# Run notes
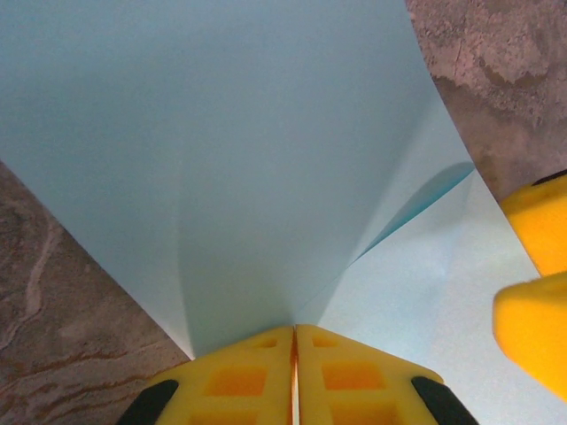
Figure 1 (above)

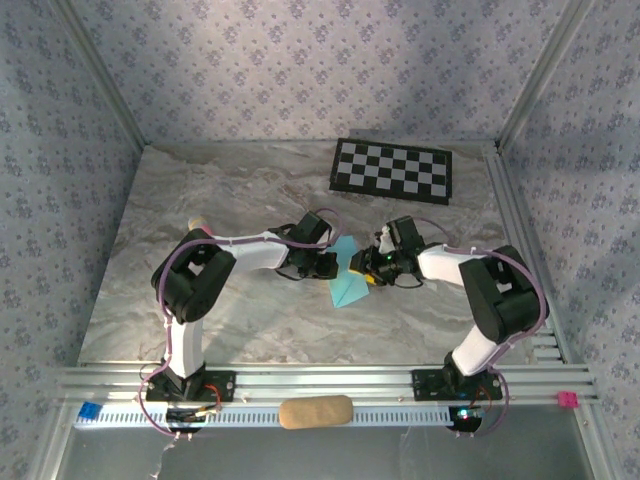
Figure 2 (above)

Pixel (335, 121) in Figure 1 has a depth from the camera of 3 inches.
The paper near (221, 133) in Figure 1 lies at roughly 3 inches from the camera.
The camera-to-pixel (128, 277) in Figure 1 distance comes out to 3 inches.
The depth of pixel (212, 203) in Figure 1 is 3 inches.
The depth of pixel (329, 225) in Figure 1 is 4 inches.
